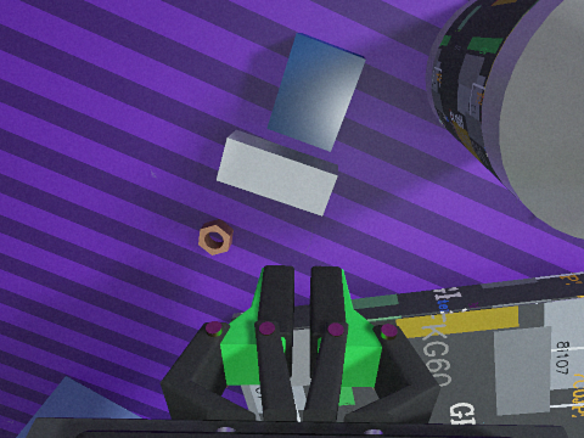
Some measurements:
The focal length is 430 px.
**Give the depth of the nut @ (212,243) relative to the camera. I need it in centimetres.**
About 23.5 cm.

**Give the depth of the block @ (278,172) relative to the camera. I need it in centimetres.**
About 20.1 cm.

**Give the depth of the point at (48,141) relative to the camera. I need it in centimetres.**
About 22.7 cm.

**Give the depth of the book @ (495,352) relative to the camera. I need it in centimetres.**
About 22.2 cm.

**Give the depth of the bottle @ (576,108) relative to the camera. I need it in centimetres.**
About 8.4 cm.

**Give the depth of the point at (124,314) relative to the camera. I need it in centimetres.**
About 26.7 cm.

